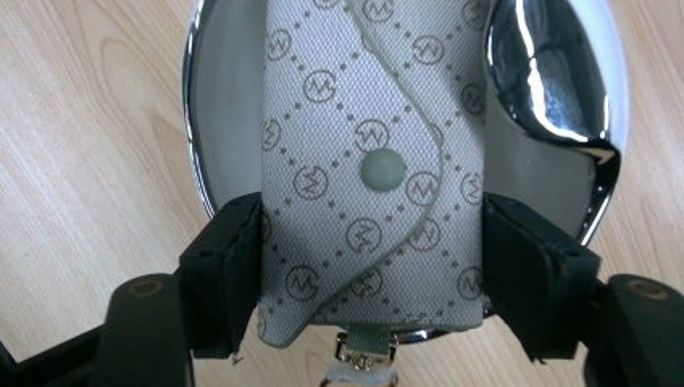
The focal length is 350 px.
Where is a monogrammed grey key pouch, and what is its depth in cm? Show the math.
Location: (363, 162)
Endpoints: (261, 171), (481, 175)
Size in the image = √((481 − 261)² + (175 − 171)²) = 220 px
Physical size ≈ 5.4 cm
Depth = focal length × physical size / size in the image = 350 × 5.4 / 220 = 8.6 cm
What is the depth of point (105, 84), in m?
0.175
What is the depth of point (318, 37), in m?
0.086
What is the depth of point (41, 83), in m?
0.171
